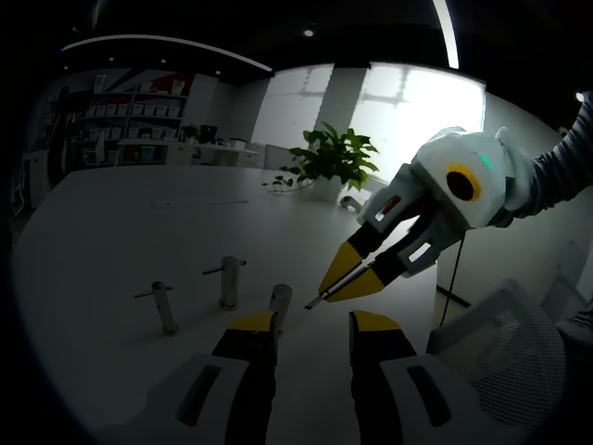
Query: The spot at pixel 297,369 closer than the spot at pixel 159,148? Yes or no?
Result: yes
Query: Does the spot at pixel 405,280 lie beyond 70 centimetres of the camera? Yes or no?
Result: no
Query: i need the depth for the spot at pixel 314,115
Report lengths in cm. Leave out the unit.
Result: 316
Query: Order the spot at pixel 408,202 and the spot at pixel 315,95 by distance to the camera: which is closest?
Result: spot at pixel 408,202
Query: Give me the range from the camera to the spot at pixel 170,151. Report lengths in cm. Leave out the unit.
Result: 209
